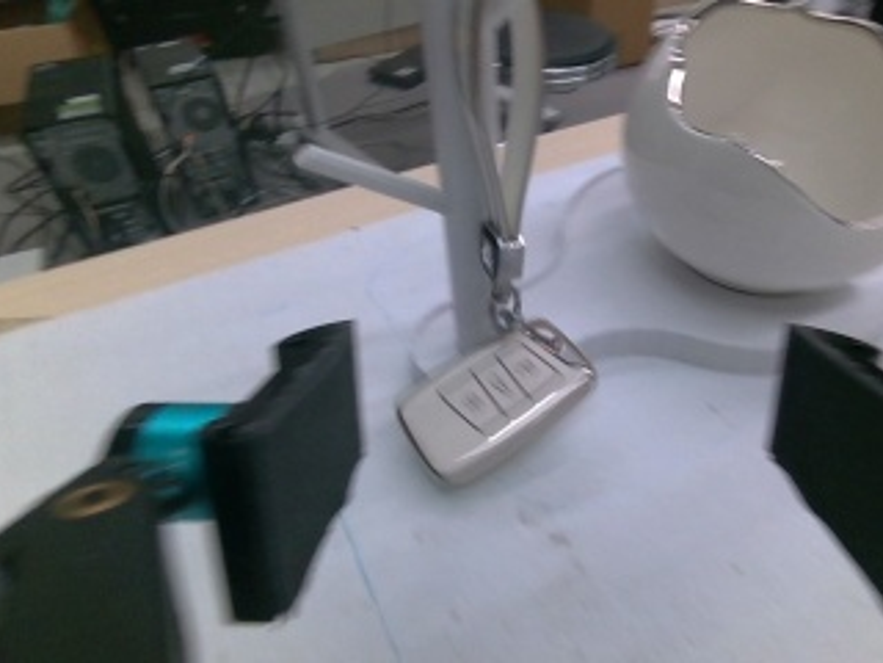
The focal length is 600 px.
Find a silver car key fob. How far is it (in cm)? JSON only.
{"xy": [484, 404], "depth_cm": 22.2}
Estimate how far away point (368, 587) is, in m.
0.189
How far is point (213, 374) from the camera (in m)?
0.256
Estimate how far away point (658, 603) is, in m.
0.184
